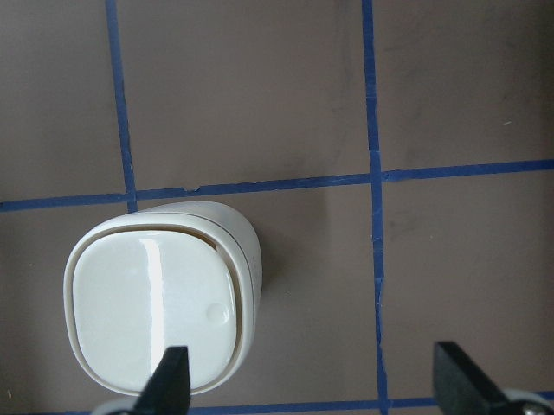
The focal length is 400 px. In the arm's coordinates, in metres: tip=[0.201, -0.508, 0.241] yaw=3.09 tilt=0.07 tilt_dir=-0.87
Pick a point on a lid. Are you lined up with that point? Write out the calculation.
Lid: at (152, 290)
Where the gripper would land: (303, 251)
Error right in the image ≈ -0.100 m
Error up in the image ≈ 0.000 m
Image right, in the arm's axes = (cos(yaw), sin(yaw)) = (cos(3.09), sin(3.09)) = (-0.999, 0.052)
Image up, in the arm's axes = (-sin(yaw), cos(yaw)) = (-0.052, -0.999)
Move = error right * image right + error up * image up = -0.100 * (-0.999, 0.052) + 0.000 * (-0.052, -0.999) = (0.100, -0.005) m
Target = tip + move = (0.201, -0.508) + (0.100, -0.005) = (0.301, -0.513) m
Distance to move = sqrt(0.100^2 + (-0.005)^2) = 0.100 m
Lined up (within 0.02 m)? 0.100 >= 0.02, so no
